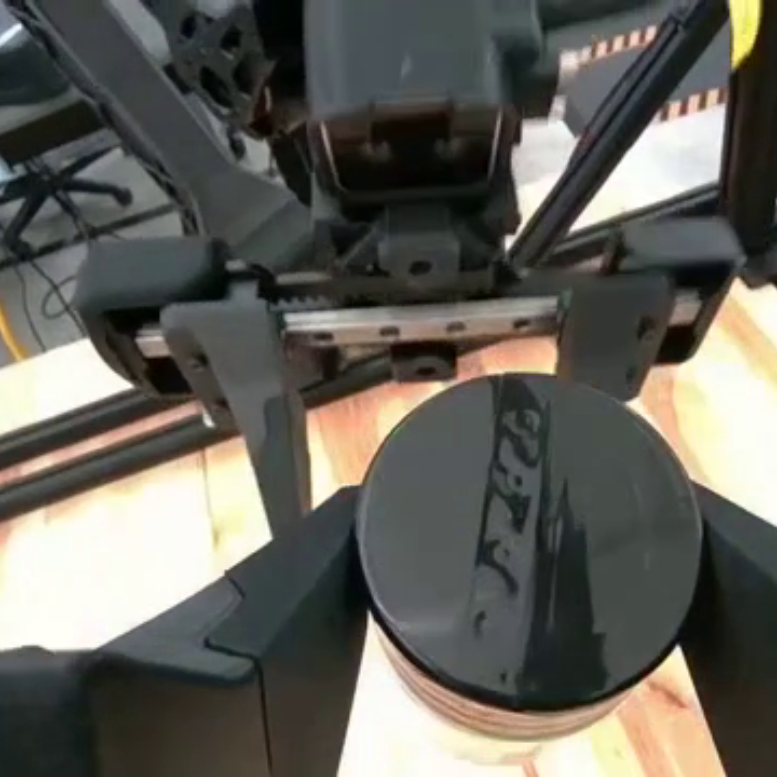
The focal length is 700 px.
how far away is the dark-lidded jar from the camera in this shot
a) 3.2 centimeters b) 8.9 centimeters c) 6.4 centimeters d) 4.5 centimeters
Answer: b
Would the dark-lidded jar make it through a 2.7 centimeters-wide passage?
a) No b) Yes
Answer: a
